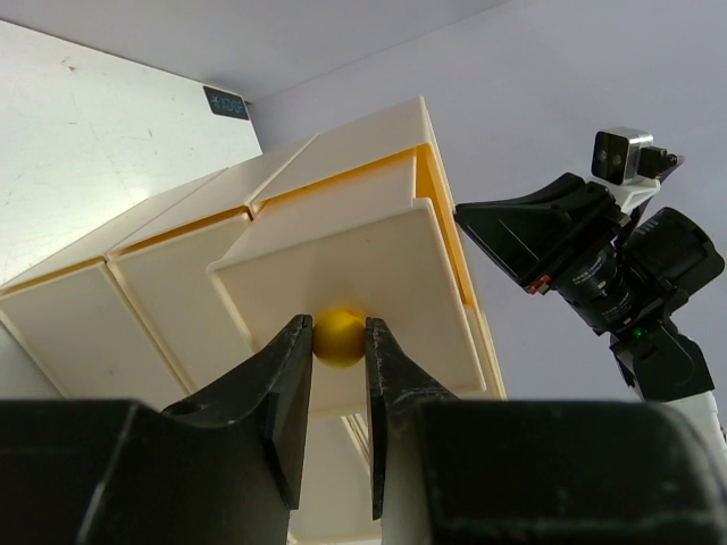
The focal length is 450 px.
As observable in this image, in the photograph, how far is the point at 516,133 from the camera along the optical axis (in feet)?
2.091

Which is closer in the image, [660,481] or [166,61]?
[660,481]

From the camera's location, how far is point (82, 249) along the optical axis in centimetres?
25.0

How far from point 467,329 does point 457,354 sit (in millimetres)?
10

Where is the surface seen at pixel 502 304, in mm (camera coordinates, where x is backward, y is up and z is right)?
(-707, -45, 234)

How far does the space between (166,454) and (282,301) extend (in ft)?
0.341

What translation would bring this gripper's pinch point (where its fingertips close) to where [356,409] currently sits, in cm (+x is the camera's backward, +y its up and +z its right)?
(-1.9, -3.3, 0.6)

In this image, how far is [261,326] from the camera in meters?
0.155

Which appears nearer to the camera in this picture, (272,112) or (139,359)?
(139,359)

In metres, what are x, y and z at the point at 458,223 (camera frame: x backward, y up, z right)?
(-0.351, 0.042, 0.081)

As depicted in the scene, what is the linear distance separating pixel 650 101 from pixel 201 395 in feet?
2.346

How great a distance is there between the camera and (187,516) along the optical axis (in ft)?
0.176

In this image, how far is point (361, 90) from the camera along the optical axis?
2.168ft

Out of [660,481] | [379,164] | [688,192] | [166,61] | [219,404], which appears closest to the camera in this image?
[660,481]

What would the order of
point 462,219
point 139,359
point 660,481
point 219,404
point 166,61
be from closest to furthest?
point 660,481 → point 219,404 → point 139,359 → point 462,219 → point 166,61

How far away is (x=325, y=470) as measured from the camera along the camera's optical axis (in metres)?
0.264

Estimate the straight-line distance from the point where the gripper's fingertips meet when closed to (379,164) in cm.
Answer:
7.0

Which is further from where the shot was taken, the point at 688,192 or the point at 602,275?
the point at 688,192

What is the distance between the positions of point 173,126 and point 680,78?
25.06 inches

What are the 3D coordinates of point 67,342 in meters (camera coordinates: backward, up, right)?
(-0.237, -0.035, -0.154)

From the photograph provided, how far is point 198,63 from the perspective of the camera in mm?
471

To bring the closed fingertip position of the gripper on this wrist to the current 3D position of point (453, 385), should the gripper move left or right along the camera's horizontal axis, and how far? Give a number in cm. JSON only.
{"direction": "right", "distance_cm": 4.0}

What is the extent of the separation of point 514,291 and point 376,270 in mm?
611

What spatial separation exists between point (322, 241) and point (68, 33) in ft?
1.081

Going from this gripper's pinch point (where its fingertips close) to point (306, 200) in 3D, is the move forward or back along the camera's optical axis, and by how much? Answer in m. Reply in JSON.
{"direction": "forward", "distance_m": 0.026}

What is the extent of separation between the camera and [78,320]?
0.229 m

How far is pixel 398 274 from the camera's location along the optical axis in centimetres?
13.7
